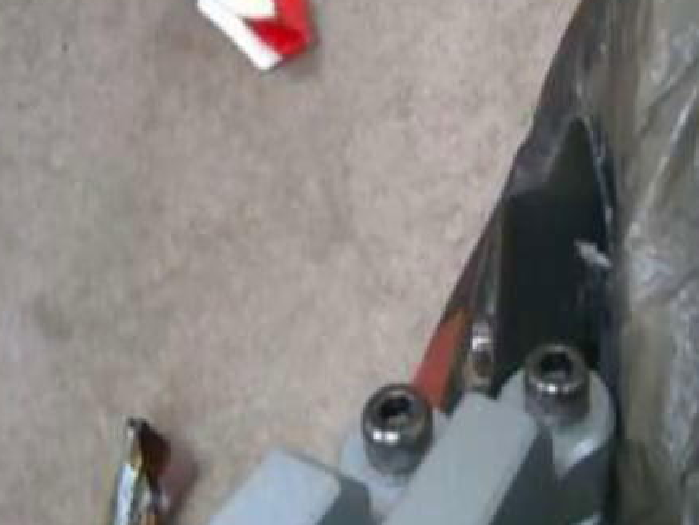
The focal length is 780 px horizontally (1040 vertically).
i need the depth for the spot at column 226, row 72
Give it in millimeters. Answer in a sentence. Measured from the camera, the spot at column 226, row 72 is 682 millimeters away.
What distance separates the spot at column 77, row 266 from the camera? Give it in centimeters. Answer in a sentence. The range from the camera to the spot at column 77, row 266 is 63.4 centimeters.
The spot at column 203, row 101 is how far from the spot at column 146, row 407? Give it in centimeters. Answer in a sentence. The spot at column 146, row 407 and the spot at column 203, row 101 are 20.0 centimeters apart.
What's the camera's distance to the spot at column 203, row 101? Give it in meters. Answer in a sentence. The spot at column 203, row 101 lies at roughly 0.676 meters from the camera.
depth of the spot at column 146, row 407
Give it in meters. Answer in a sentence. Seen from the camera, the spot at column 146, row 407 lies at a depth of 0.574 meters.
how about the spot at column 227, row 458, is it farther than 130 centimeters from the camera No.
